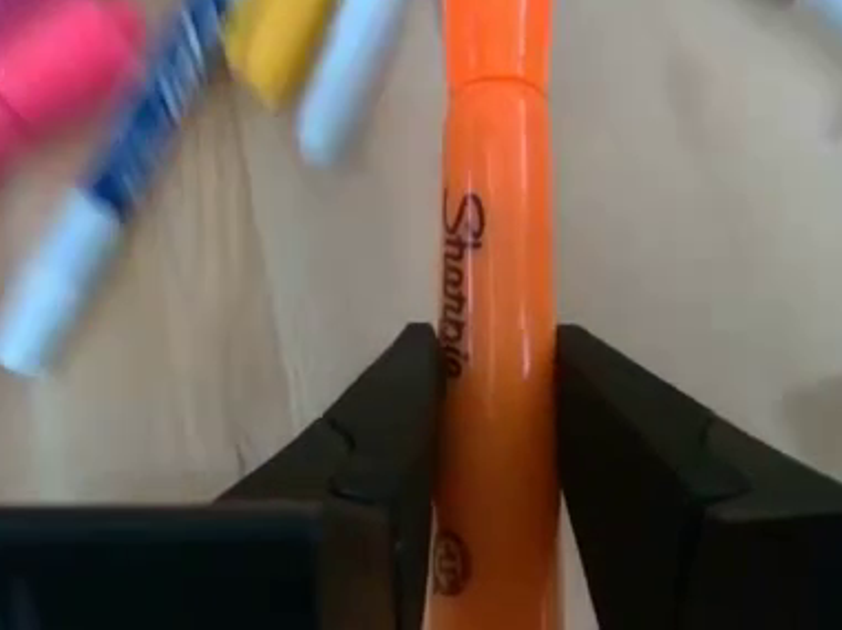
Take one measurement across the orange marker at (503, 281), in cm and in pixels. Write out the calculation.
Physical size ≈ 1.4 cm
Endpoints: (443, 281), (551, 281)
Size in pixels = 551 - 443 = 108 px
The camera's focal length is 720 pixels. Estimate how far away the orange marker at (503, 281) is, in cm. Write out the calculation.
Depth = focal length · physical size / size in pixels = 720 · 1.4 / 108 = 9.3 cm
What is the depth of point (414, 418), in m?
0.075
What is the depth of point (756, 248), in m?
0.139
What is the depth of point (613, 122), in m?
0.145
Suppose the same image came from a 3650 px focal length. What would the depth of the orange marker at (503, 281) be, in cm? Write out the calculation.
Depth = focal length · physical size / size in pixels = 3650 · 1.4 / 108 = 47.3 cm
